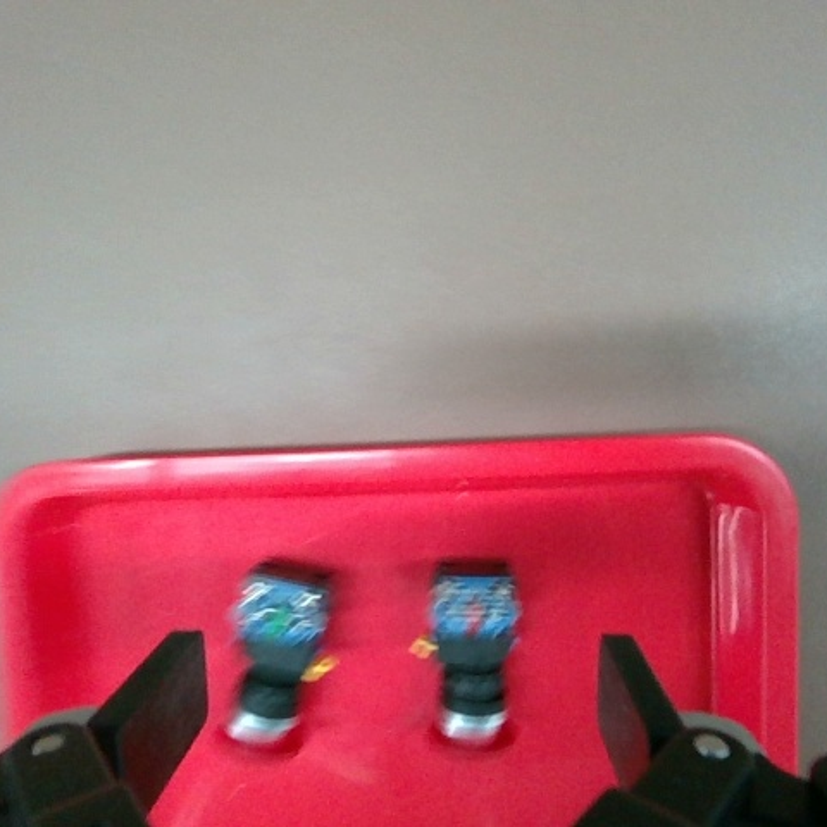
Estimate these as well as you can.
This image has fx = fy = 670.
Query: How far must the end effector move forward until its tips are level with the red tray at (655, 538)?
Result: 13.2 centimeters
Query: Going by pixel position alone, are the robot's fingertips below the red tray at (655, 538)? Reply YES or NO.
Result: YES
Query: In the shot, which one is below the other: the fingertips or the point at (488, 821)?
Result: the point at (488, 821)
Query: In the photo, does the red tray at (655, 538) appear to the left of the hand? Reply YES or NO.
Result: NO
